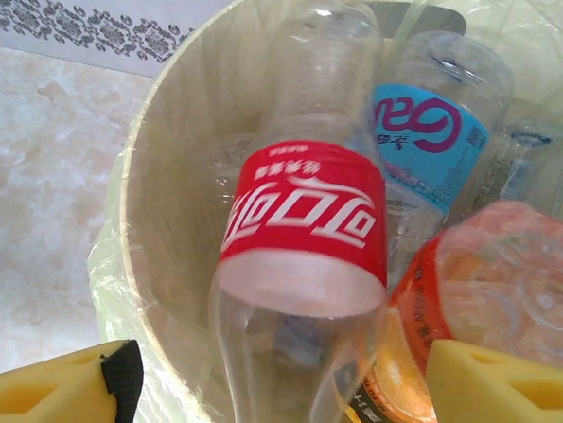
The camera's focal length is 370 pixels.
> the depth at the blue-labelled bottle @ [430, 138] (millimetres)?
172 millimetres.
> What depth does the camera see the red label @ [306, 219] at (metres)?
0.112 metres.
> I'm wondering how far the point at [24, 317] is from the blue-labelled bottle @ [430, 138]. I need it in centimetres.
46.8 centimetres.
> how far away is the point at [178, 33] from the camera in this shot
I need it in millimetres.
444 millimetres.
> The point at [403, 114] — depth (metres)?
0.178 metres.
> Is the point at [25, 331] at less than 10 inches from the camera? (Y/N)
N.
